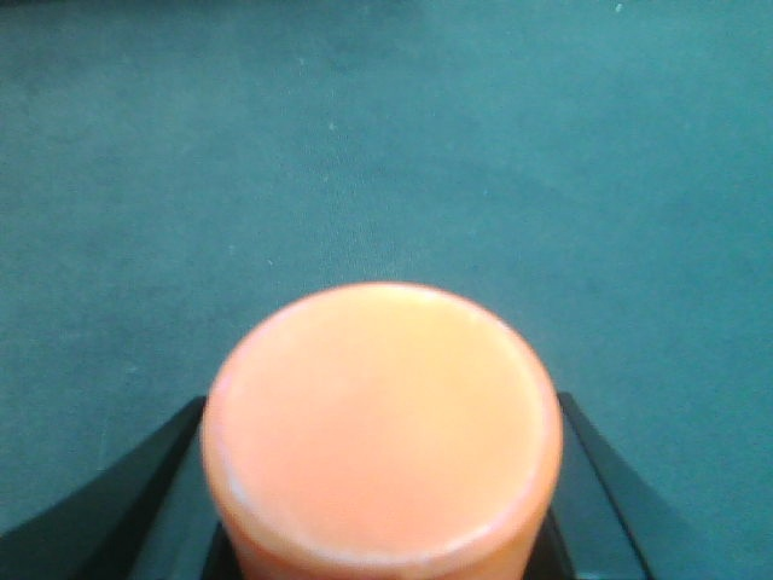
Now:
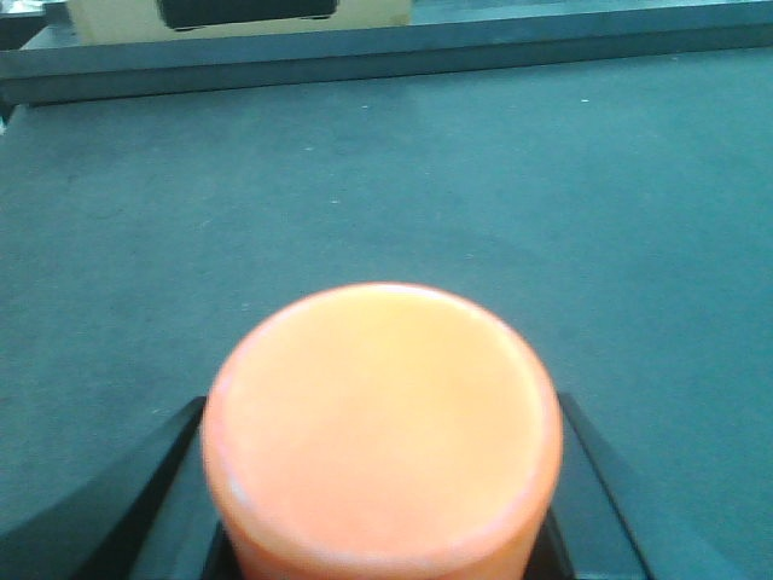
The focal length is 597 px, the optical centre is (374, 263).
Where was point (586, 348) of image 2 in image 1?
[615, 304]
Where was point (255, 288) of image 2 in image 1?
[242, 228]
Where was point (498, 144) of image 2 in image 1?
[519, 59]
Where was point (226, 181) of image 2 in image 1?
[208, 99]
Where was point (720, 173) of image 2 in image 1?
[769, 99]
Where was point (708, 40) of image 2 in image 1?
out of view
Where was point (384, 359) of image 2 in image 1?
moved
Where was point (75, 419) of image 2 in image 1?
[41, 379]
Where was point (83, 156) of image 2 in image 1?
[45, 66]
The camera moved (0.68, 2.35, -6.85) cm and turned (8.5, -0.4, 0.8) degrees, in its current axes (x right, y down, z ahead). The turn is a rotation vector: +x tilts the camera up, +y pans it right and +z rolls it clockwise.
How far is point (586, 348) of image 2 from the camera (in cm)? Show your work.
Match in image 1: (615, 304)
Lens distortion: small
Corrected for the turn = (615, 304) rotated by (-8.5, 0.4, -0.8) degrees = (626, 391)
Disparity in y = 391 − 348 = 43 px
Pixels from centre = 391 − 263 = 128 px
Depth = (focal length × move down − pixels from centre × move ahead) / disparity = (597 × 2.35 − 128 × (-6.85)) / 43 = (1402.95 − (-876.8)) / 43 = 2279.75 / 43 = 53.0 cm
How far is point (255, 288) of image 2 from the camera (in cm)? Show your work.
Match in image 1: (242, 228)
Lens distortion: small
Corrected for the turn = (242, 228) rotated by (-8.5, 0.4, -0.8) degrees = (246, 319)
Disparity in y = 319 − 288 = 31 px
Pixels from centre = 319 − 263 = 56 px
Depth = (focal length × move down − pixels from centre × move ahead) / disparity = (597 × 2.35 − 56 × (-6.85)) / 31 = (1402.95 − (-383.6)) / 31 = 1786.55 / 31 = 57.6 cm
